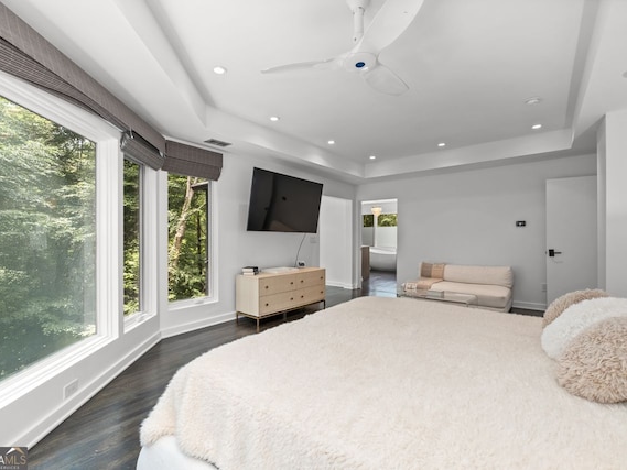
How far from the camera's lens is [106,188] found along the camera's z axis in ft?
8.47

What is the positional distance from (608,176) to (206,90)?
3.84 m

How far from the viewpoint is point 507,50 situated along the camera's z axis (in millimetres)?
2302

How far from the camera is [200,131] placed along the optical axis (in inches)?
130

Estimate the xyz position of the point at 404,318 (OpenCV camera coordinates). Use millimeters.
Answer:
(619, 569, 2074)

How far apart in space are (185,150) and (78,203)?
1481mm

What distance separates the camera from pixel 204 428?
1.18 metres

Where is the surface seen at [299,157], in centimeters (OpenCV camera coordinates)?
(-21, -113, 448)

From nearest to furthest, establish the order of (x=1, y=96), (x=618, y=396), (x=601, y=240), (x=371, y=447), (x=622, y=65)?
(x=371, y=447), (x=618, y=396), (x=1, y=96), (x=622, y=65), (x=601, y=240)

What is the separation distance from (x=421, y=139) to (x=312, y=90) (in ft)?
7.07

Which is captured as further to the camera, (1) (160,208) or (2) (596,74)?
(1) (160,208)

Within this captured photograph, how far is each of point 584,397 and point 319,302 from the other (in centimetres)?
393

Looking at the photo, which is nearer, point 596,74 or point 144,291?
point 596,74

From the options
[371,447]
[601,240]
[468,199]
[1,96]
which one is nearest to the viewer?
[371,447]

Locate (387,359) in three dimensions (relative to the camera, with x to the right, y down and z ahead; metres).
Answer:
(0.33, 0.57, 1.39)

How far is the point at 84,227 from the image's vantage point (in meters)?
2.42

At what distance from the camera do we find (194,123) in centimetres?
308

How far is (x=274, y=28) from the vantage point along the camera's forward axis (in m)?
2.06

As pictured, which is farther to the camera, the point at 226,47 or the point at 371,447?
the point at 226,47

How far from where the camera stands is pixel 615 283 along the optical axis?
280 centimetres

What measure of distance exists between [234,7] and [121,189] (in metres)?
1.74

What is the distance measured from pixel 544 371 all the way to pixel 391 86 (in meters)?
1.90

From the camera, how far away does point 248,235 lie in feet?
14.4
